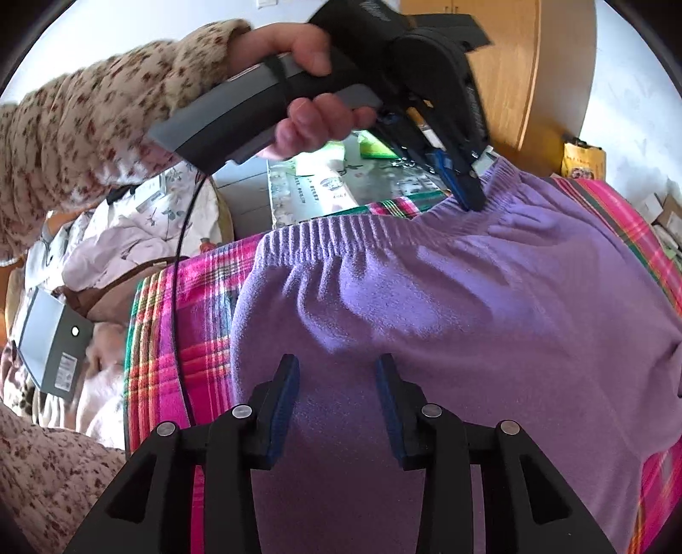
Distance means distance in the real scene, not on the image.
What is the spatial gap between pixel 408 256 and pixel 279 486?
0.144 m

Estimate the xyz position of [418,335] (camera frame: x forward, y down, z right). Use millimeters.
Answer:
(129, 21, 39)

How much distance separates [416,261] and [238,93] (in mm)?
138

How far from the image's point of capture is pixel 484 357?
0.121 metres

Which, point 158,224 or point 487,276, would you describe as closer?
point 487,276

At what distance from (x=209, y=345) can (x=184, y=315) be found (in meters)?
0.038

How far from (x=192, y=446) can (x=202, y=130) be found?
131mm

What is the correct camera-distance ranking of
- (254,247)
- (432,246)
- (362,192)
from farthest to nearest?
1. (362,192)
2. (254,247)
3. (432,246)

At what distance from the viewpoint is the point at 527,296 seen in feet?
0.454

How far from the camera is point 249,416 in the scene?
0.239 feet

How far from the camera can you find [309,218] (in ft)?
1.321

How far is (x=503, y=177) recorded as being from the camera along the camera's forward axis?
0.669 feet

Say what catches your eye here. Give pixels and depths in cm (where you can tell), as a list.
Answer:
- plain lilac fleece garment (491, 306): 13.8 cm
- floral-print sleeve (82, 124)

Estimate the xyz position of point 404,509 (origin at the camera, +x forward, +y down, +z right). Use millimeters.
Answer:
(84, 95, 28)

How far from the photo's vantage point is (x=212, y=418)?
122 mm

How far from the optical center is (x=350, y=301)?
0.142 meters

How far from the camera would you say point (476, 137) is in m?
0.126

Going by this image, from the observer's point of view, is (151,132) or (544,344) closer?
(151,132)
